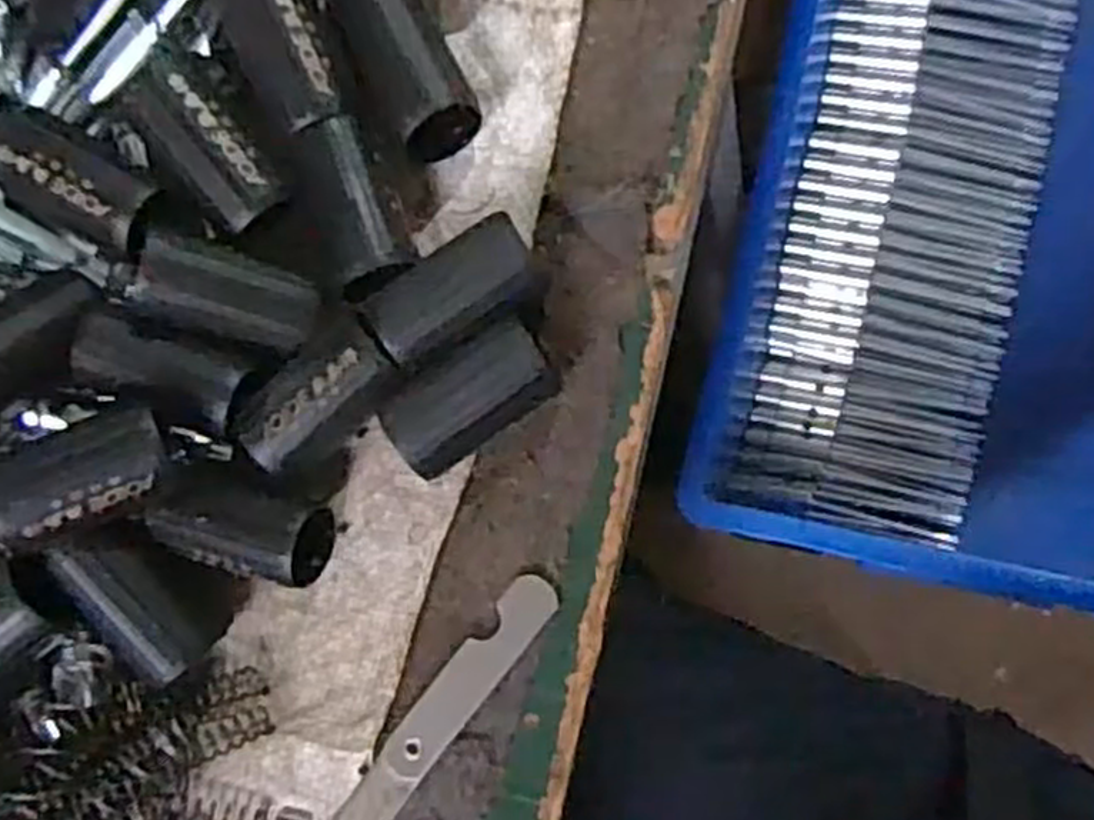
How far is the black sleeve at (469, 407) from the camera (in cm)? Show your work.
Opposite edges: (394, 449), (539, 345)
True size ≈ 6.5 cm
Apparent size = √((539 − 394)² + (449 − 345)²) = 178 px
Focal length ≈ 1040 px
Distance from the camera = focal length × true size ÷ apparent size = 1040 × 6.5 ÷ 178 = 38.0 cm
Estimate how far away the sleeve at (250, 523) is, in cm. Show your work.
Opposite edges: (152, 492), (325, 568)
True size ≈ 7.0 cm
Apparent size = √((325 − 152)² + (568 − 492)²) = 189 px
Distance from the camera = focal length × true size ÷ apparent size = 1040 × 7.0 ÷ 189 = 38.5 cm
